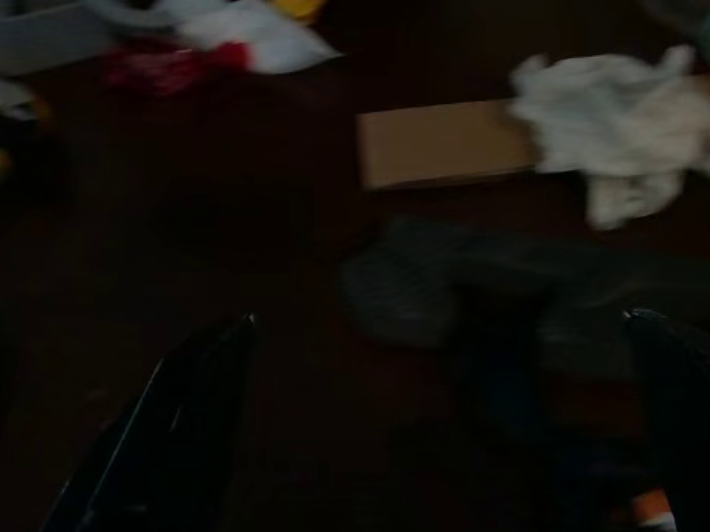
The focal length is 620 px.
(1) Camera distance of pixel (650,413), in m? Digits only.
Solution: 0.10
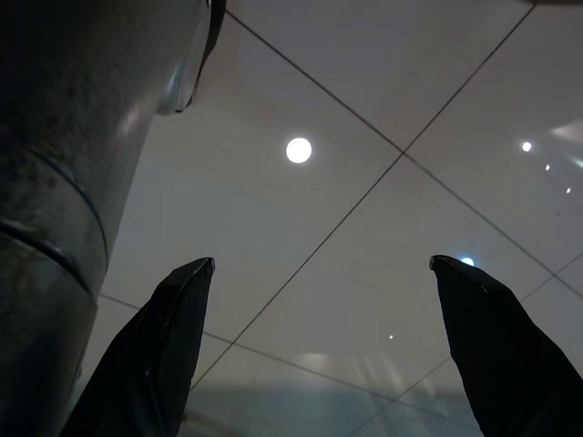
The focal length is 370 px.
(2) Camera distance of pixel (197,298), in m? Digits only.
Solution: 0.10
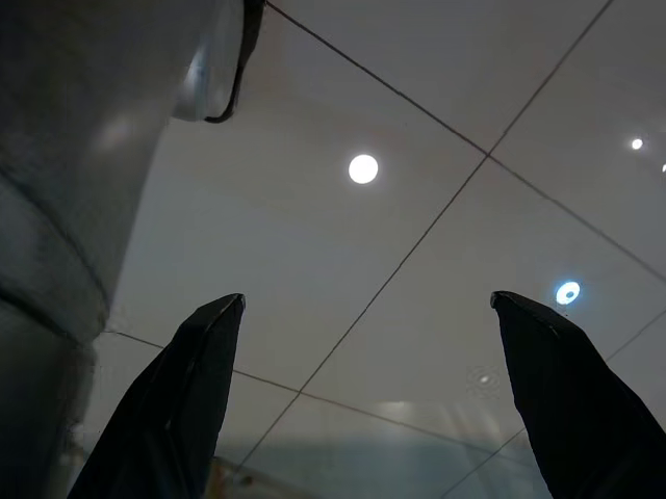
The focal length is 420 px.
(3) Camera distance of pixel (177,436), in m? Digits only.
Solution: 0.07
